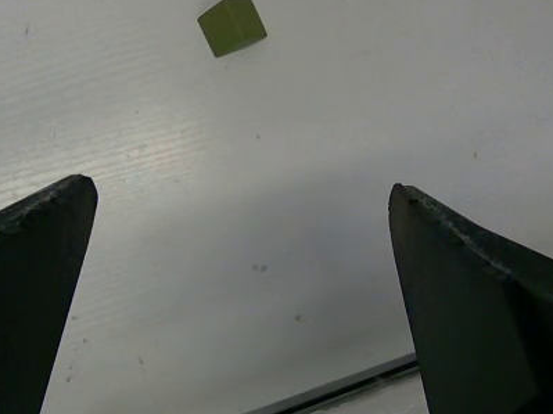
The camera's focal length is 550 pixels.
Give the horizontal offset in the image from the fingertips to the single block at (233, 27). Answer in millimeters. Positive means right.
-13
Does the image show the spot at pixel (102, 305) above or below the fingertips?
below
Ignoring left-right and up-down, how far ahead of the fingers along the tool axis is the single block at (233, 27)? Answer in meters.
0.187
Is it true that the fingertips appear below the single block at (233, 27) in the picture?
yes
